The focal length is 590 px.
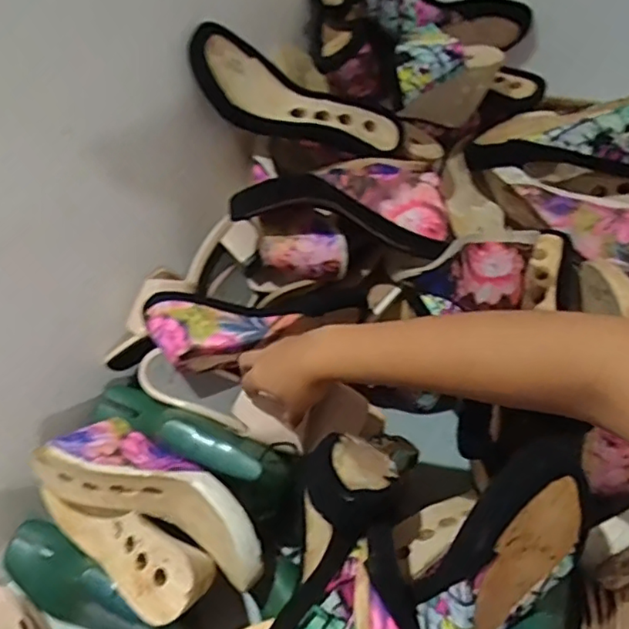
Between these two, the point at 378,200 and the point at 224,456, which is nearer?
the point at 224,456

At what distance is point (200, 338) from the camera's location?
0.572 m

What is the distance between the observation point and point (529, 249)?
0.511m

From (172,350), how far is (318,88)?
358mm

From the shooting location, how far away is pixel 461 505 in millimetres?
561

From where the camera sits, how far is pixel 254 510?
55.3cm

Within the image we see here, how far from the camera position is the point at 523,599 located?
1.290ft

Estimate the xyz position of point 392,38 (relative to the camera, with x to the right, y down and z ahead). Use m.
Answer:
(0.086, -0.303, 0.644)

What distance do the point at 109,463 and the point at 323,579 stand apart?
0.221 metres

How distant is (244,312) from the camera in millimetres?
618

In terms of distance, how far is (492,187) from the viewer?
725 mm

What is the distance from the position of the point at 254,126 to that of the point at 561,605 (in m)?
0.547

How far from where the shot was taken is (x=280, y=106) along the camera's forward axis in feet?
2.158

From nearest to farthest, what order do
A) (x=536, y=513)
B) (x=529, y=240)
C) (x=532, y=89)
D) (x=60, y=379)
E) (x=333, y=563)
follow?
(x=536, y=513) < (x=333, y=563) < (x=529, y=240) < (x=60, y=379) < (x=532, y=89)

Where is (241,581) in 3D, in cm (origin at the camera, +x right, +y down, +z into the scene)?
(-6.3, 23.1, 50.6)

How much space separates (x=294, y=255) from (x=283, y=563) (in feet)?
1.006

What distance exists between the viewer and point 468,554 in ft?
1.231

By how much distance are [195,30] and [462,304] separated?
41.7 cm

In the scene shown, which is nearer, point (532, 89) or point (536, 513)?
point (536, 513)

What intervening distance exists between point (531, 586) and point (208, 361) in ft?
1.110

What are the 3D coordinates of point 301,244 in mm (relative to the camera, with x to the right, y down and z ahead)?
(-14, -75, 628)

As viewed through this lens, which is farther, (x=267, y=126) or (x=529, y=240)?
(x=267, y=126)

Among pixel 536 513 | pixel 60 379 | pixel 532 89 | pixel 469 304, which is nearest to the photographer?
pixel 536 513
